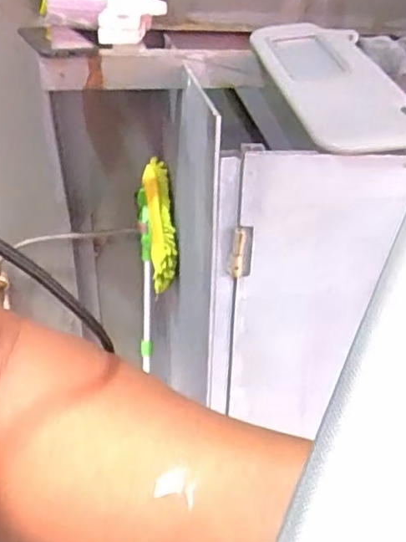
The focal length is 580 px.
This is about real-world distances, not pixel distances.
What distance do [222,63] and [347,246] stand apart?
368 mm

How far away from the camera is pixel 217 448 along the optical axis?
0.29 meters

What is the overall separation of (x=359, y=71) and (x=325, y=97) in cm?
5.7

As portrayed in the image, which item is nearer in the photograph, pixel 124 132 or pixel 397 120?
pixel 397 120

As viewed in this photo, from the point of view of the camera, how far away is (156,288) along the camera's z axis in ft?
3.55

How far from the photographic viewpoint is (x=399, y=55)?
93.8cm

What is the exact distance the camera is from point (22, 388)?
0.971 ft

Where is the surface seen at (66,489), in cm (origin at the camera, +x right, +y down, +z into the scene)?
(-6.4, 10.3, 27.9)

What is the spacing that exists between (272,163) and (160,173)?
488 mm

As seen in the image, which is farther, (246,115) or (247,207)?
(246,115)

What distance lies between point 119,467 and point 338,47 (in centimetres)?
77.6

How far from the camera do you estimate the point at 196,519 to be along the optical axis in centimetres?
27.4

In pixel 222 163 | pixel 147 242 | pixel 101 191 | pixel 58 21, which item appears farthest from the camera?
pixel 101 191

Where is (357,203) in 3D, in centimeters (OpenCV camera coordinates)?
(19.0, -8.3, 69.6)

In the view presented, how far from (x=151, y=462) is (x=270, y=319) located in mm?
521

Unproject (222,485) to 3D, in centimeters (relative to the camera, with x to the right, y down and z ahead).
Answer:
(1.0, 10.1, 27.3)

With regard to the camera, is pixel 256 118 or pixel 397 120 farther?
pixel 256 118

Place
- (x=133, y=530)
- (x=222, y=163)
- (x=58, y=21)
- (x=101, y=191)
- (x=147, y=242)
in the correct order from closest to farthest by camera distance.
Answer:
(x=133, y=530) < (x=222, y=163) < (x=58, y=21) < (x=147, y=242) < (x=101, y=191)

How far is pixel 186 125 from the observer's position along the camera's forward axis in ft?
2.98

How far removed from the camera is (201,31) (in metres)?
1.09

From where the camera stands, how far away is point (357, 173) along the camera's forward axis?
68.3 cm

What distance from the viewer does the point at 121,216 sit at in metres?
1.39

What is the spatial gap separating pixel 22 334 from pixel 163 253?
72.9 centimetres
